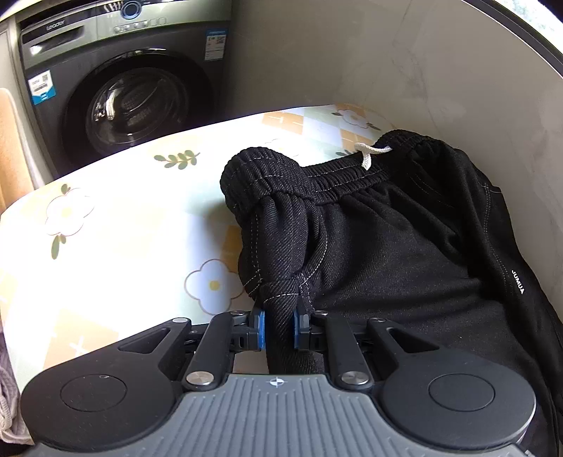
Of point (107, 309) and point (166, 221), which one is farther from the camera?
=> Point (166, 221).
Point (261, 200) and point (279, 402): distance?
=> Around 5 inches.
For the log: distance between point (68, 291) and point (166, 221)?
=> Around 4 inches.
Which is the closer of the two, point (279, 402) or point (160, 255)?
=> Point (279, 402).
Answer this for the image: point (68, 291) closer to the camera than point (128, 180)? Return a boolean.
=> True
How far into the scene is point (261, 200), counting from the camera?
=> Around 7 inches.
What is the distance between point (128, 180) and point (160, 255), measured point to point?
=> Around 4 inches.
